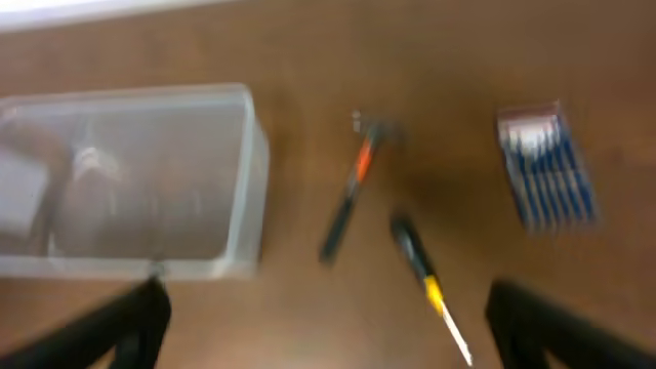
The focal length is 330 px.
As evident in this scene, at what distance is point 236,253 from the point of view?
0.318 meters

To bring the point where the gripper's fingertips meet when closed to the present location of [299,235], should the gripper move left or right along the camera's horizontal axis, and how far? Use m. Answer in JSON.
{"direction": "left", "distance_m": 0.028}

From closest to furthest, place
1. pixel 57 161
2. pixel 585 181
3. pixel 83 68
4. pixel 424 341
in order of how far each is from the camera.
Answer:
pixel 424 341, pixel 585 181, pixel 57 161, pixel 83 68

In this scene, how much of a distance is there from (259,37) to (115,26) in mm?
267

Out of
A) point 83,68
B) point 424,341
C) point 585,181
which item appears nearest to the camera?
point 424,341

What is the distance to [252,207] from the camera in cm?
35.8

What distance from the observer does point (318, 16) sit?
49.2 cm

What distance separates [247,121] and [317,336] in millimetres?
226

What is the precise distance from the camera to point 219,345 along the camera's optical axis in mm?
347

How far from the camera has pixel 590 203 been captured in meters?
0.340

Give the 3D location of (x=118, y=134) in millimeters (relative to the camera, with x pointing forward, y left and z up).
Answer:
(466, 291, 68)

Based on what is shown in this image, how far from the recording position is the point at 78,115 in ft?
1.221

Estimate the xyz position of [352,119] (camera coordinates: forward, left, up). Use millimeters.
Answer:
(420, -34, 80)

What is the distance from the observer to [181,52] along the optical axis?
1.667 ft

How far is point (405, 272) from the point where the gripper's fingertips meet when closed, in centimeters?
27.0

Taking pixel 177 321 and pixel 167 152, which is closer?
pixel 177 321

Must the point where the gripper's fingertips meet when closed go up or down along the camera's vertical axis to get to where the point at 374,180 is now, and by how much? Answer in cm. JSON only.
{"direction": "up", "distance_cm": 3.7}

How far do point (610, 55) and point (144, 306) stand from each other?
0.533m

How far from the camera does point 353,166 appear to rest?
1.300 ft

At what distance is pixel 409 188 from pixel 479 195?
74 mm

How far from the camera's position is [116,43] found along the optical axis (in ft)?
1.766

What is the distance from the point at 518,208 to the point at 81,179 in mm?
545

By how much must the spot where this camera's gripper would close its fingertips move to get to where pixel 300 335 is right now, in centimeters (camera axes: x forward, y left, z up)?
(24.4, 2.4, -12.1)

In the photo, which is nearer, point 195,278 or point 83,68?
point 195,278

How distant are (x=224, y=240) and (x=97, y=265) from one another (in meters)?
0.163

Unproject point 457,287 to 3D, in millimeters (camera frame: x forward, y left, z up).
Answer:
(332, -133, -105)
